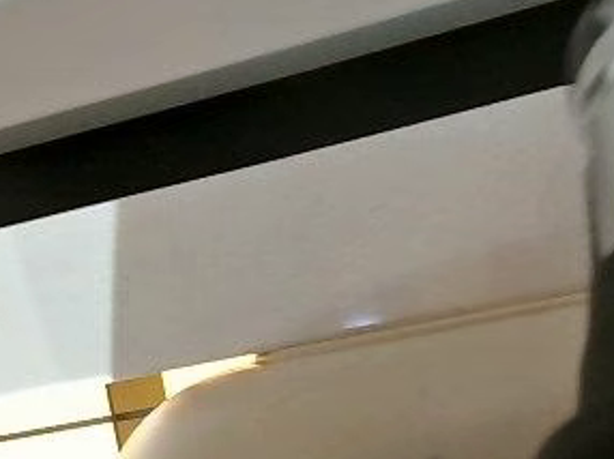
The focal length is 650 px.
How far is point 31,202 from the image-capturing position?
187 mm

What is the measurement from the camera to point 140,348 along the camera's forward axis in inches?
6.77

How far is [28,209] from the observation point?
187mm

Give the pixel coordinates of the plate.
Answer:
(342, 445)

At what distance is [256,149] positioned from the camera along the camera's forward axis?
167 millimetres

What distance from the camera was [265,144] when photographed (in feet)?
0.545
